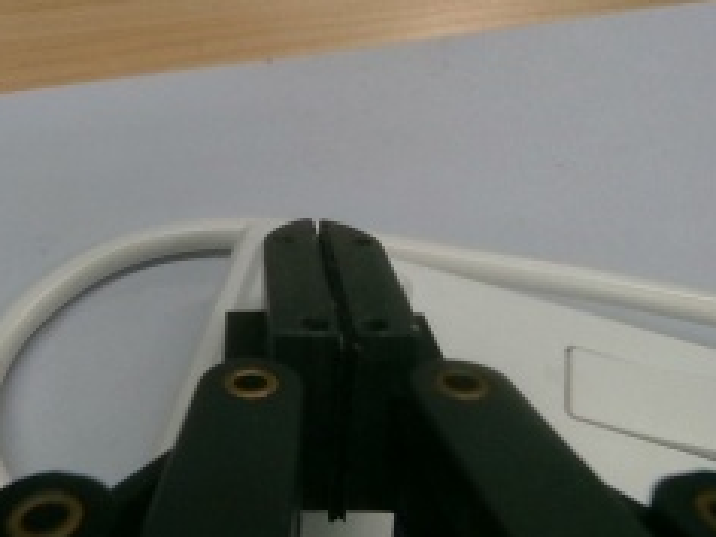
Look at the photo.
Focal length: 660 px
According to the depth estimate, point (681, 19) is 242 millimeters from the camera.
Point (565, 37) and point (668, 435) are 149 millimeters apart.
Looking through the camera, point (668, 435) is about 118 millimeters away.
